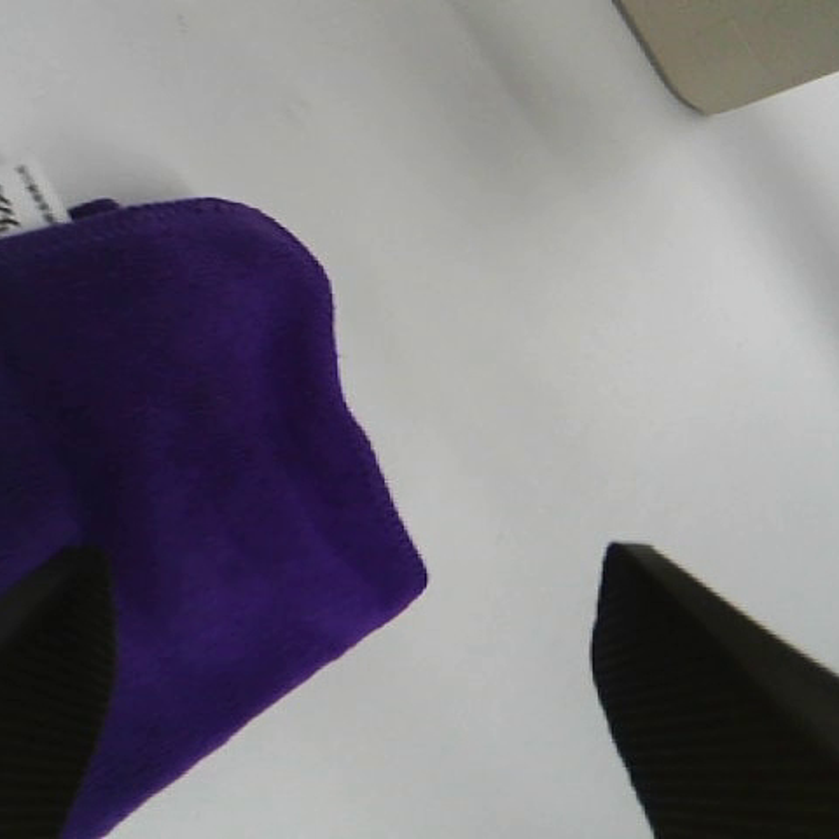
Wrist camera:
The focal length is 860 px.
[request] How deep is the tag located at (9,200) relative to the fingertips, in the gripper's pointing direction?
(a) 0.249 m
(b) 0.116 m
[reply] (b)
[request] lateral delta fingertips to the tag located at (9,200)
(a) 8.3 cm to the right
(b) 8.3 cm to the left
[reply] (b)
